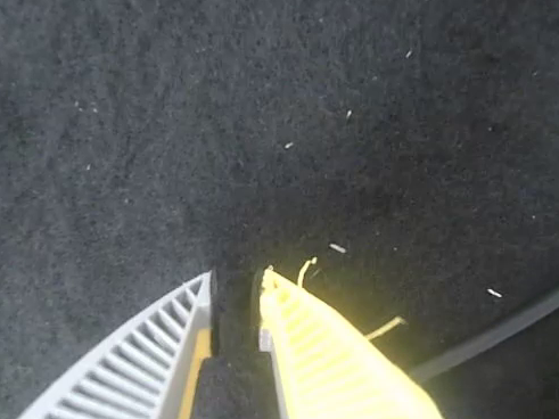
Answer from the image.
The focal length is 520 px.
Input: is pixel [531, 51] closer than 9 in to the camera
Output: Yep
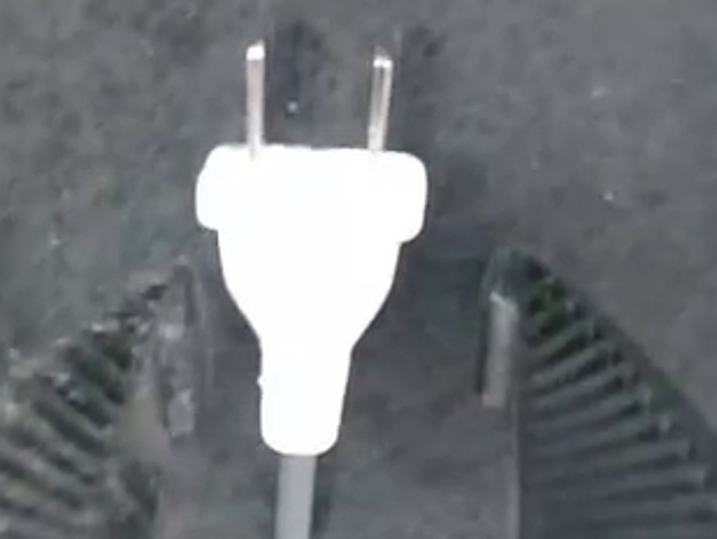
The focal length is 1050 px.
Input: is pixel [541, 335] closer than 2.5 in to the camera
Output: Nope
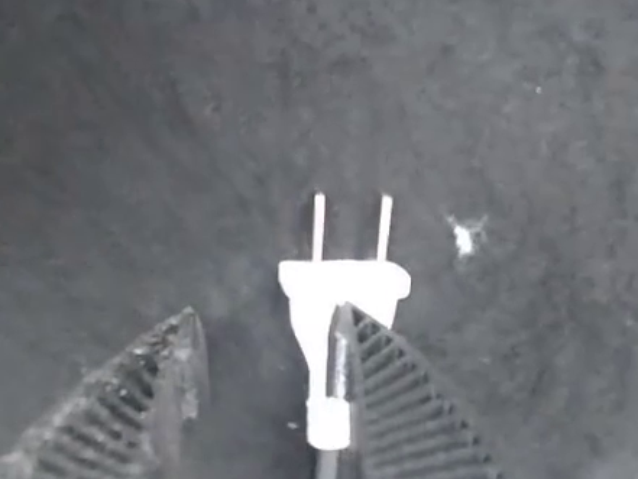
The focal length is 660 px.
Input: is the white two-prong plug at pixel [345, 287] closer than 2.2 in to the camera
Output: Nope
